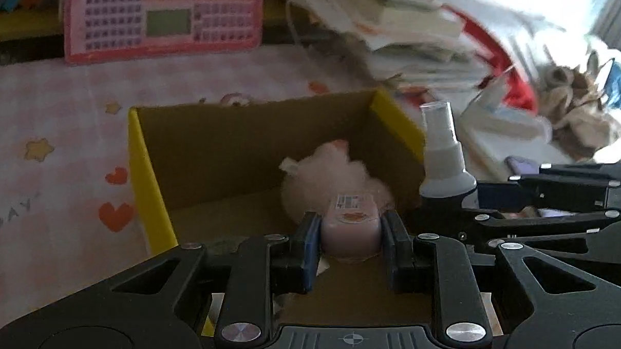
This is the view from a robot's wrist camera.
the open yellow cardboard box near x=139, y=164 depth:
0.219 metres
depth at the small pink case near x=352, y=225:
0.119 metres
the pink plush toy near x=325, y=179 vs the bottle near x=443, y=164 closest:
The bottle
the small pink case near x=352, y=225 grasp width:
0.019 metres
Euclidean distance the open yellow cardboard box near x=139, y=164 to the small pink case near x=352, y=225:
0.171 metres
